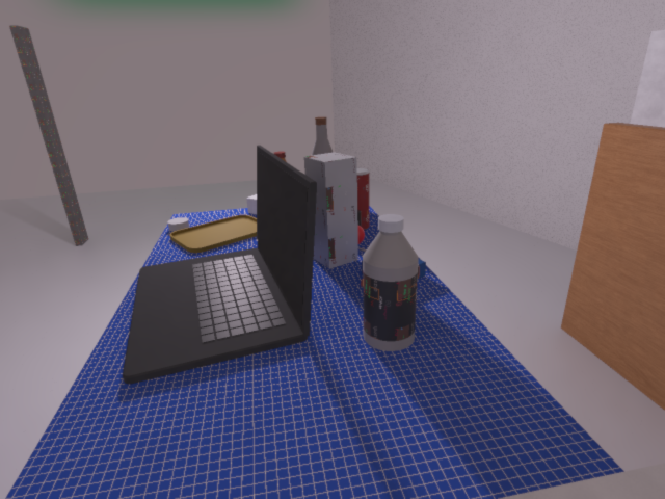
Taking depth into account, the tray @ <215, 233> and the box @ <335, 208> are 36 centimeters apart.
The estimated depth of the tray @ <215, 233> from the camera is 94 centimeters.
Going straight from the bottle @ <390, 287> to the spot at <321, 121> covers 67 centimeters.
